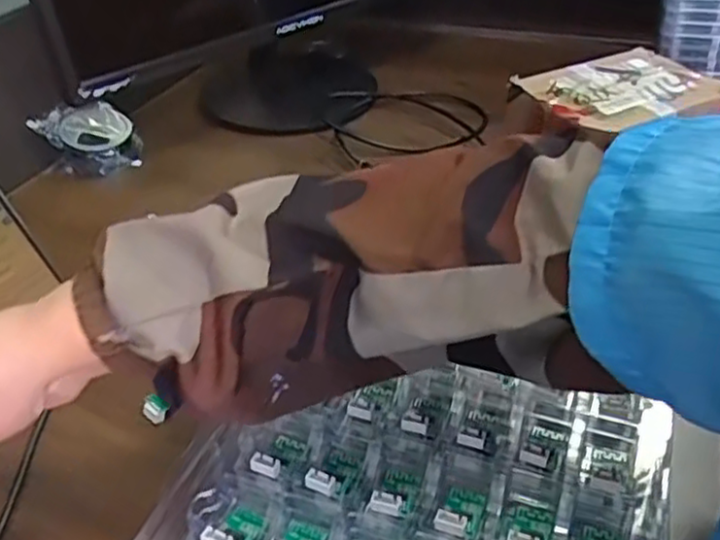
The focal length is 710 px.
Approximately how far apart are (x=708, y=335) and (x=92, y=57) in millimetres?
1787

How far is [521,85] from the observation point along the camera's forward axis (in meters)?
0.56

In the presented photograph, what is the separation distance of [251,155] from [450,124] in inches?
7.80

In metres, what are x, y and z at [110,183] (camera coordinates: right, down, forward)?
(-0.229, -0.080, 0.649)

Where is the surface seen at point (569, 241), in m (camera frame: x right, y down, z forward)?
(0.078, -0.011, 0.261)

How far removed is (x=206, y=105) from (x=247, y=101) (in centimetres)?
4.3

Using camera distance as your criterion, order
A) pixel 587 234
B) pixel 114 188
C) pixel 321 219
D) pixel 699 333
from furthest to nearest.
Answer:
1. pixel 114 188
2. pixel 321 219
3. pixel 587 234
4. pixel 699 333

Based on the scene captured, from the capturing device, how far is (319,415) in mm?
359

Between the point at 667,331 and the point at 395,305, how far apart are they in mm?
96

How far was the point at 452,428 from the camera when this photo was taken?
36.5 centimetres

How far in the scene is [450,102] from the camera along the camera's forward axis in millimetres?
744

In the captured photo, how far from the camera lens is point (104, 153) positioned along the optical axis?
657mm

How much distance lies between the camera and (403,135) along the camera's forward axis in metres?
0.69

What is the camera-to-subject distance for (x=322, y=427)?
356mm

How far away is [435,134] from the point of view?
69.0 cm

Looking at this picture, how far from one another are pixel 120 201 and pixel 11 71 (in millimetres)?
147

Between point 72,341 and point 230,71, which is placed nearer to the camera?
point 72,341

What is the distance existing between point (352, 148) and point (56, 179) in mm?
275

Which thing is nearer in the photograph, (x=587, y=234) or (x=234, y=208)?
(x=587, y=234)

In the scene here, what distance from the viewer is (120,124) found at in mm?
675

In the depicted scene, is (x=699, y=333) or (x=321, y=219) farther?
(x=321, y=219)

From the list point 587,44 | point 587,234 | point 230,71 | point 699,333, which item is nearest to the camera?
point 699,333

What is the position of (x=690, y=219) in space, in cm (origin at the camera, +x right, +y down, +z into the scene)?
(10.4, -1.6, 22.3)
